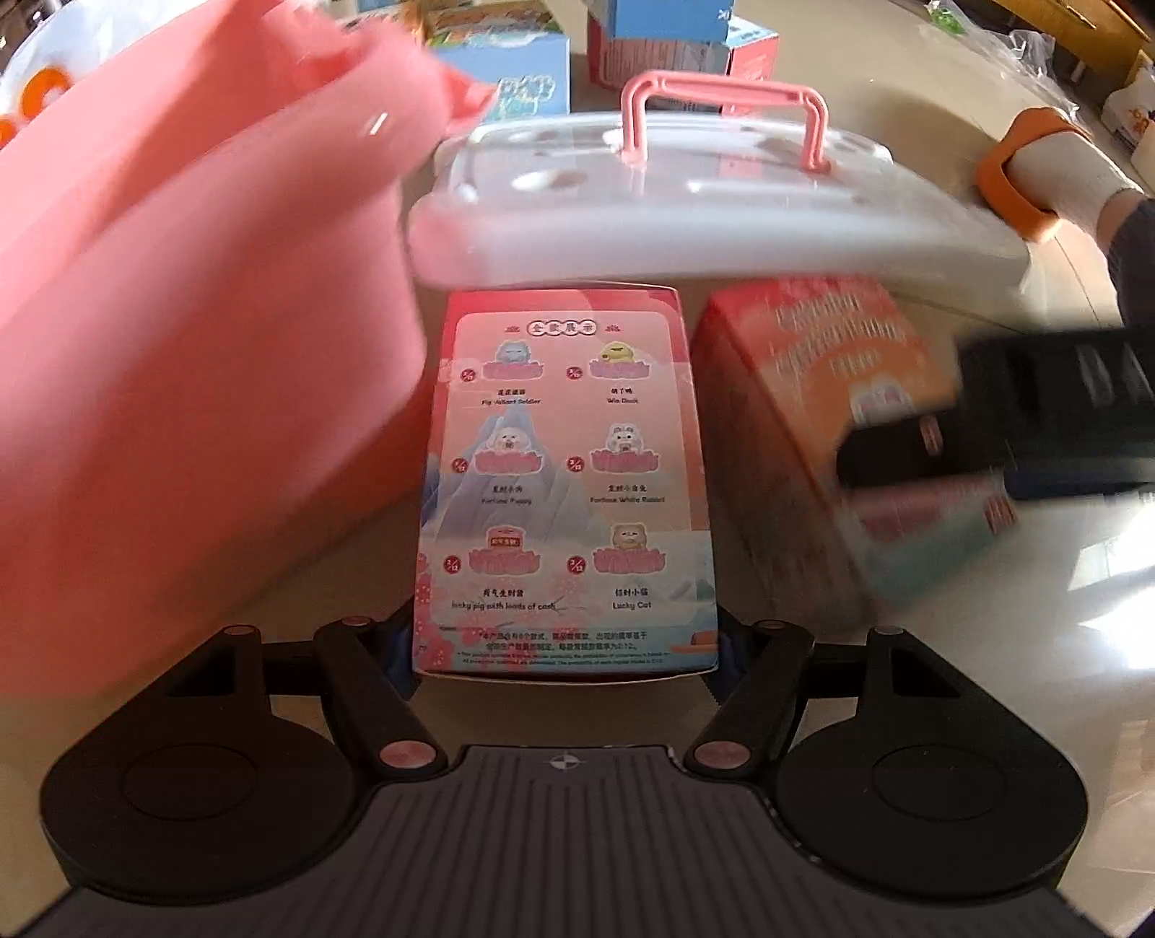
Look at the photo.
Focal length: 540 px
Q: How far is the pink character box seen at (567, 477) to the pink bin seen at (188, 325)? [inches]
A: approximately 3.3 inches
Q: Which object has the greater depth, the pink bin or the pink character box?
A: the pink character box
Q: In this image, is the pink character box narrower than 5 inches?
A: yes
